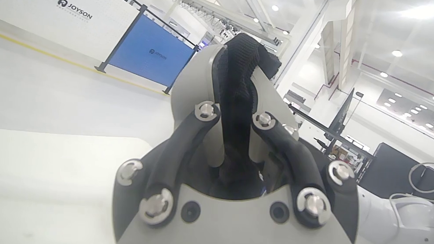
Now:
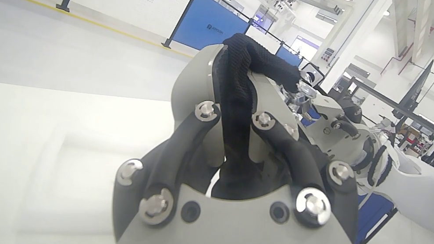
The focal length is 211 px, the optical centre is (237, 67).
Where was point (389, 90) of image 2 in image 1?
[321, 114]
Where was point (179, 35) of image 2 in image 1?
[116, 58]
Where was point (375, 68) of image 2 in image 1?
[309, 94]
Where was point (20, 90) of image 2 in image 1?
out of view
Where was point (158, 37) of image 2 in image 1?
[91, 59]
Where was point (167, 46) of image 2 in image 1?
[101, 70]
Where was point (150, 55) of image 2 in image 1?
[80, 79]
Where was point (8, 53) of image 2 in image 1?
out of view
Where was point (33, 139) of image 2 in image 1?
out of view
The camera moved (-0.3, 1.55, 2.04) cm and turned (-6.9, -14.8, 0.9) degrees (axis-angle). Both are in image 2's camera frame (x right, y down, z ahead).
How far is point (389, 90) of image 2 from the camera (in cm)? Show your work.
Match in image 1: (321, 114)
Lens distortion: small
With the camera's turn undone = (321, 114) rotated by (6.9, 14.8, -0.9) degrees = (391, 91)
Shift in x = 391 - 389 = 2 px, too small to triangulate
Depth by eye ~ 679.2 cm
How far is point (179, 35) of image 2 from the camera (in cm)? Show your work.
Match in image 1: (116, 58)
Lens distortion: small
With the camera's turn undone = (116, 58) rotated by (6.9, 14.8, -0.9) degrees = (179, 36)
Shift in y = 36 - 35 = 1 px, too small to triangulate
Depth by eye ~ 351.4 cm
